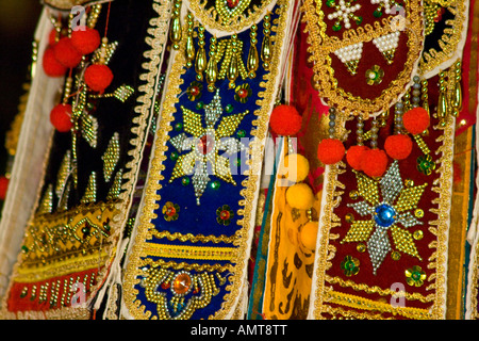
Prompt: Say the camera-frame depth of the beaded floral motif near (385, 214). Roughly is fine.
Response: 525 millimetres

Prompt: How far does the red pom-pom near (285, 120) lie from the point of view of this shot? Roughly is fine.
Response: 526 millimetres

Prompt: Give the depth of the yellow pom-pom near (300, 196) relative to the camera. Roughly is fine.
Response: 530 millimetres

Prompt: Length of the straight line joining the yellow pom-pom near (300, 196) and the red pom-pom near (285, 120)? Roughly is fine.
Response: 44 millimetres

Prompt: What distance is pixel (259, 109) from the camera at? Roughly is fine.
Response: 531 millimetres

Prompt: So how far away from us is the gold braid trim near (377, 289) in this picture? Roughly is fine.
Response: 520 millimetres

